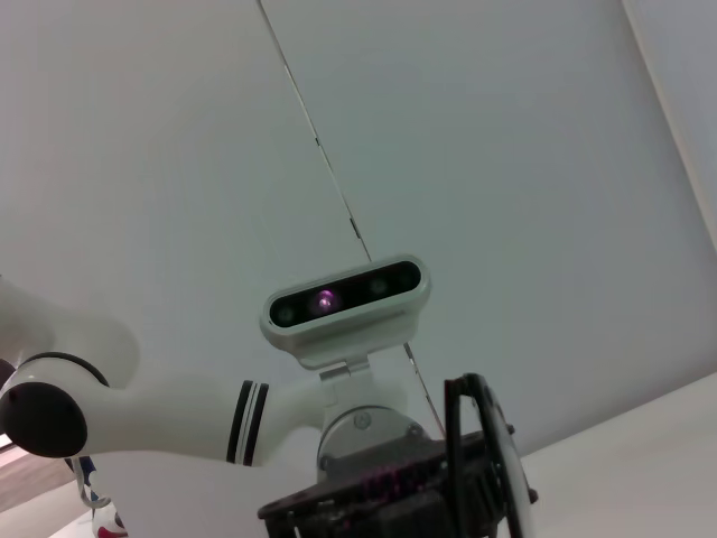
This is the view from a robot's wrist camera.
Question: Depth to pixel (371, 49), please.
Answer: 79.0 cm.

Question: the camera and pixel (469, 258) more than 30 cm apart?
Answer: Yes.

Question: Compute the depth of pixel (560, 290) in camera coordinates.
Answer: 82.8 cm.

